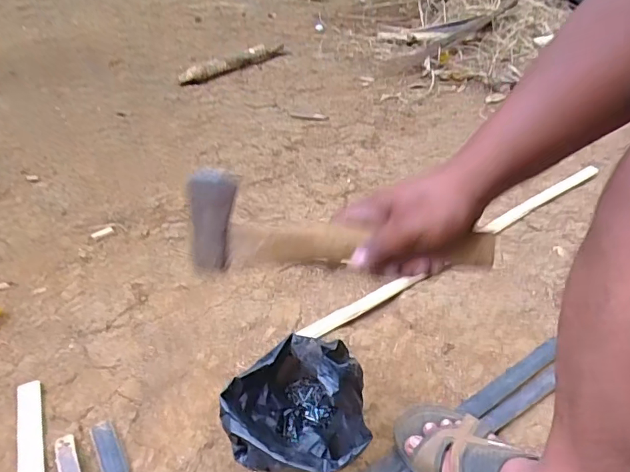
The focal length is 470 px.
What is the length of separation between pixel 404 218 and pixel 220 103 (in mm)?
1481

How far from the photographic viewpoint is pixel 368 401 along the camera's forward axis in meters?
0.681

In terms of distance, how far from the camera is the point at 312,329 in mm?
773

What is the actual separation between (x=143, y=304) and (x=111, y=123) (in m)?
1.023

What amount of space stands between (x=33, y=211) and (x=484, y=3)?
6.011ft

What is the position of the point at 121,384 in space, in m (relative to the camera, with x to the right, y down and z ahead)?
(-0.296, 0.227, 0.714)

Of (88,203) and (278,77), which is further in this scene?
(278,77)

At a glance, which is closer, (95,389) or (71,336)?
(95,389)

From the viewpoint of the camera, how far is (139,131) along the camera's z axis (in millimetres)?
1559

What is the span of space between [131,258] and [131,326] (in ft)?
0.614

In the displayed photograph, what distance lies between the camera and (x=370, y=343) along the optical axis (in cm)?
76.1

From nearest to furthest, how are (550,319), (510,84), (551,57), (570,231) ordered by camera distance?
(551,57) → (550,319) → (570,231) → (510,84)

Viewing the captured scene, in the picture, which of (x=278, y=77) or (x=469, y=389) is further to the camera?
(x=278, y=77)

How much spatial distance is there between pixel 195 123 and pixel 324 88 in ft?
1.760

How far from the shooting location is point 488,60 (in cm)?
167.3

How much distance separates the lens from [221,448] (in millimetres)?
636

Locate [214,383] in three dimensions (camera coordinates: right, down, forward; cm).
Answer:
(-15.2, 22.3, 70.7)

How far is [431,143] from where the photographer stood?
4.437 feet

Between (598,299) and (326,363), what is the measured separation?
0.255 m

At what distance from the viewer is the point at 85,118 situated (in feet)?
5.512

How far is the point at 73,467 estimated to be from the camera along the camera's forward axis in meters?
0.607

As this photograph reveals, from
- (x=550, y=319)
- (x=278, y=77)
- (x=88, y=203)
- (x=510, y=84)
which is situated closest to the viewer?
(x=550, y=319)

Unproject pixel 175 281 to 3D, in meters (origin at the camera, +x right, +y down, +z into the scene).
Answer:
(-0.265, 0.085, 0.885)
